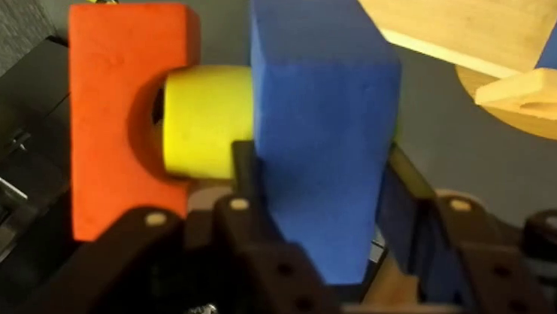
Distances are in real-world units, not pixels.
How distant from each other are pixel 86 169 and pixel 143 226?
0.07m

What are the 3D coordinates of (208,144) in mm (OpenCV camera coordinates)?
(-21, -4, 165)

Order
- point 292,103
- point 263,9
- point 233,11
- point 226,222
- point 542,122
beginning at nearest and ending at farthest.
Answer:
point 226,222
point 292,103
point 263,9
point 542,122
point 233,11

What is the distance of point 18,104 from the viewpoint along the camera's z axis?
9.521 feet

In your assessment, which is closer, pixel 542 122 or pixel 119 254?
pixel 119 254

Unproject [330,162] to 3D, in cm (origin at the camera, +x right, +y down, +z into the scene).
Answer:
(1.4, 0.1, 15.5)

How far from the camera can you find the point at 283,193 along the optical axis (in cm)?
15.8

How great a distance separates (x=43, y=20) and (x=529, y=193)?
2679mm

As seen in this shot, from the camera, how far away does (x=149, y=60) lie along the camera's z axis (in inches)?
6.62

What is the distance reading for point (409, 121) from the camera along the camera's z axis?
7.264 ft

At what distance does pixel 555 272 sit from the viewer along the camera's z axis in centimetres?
12.2

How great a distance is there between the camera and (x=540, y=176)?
2069 mm

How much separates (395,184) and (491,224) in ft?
0.10

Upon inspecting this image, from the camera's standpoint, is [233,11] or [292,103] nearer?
[292,103]

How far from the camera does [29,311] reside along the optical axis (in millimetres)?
89

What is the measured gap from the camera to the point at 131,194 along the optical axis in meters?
0.17

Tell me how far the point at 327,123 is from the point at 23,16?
11.642ft

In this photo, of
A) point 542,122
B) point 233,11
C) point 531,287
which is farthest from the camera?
point 233,11

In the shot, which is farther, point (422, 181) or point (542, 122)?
point (542, 122)

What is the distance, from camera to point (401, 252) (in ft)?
0.50

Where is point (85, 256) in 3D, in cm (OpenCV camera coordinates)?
(-3.7, 1.9, 10.3)

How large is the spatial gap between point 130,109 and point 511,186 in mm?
2208

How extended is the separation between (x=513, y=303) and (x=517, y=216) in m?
2.37
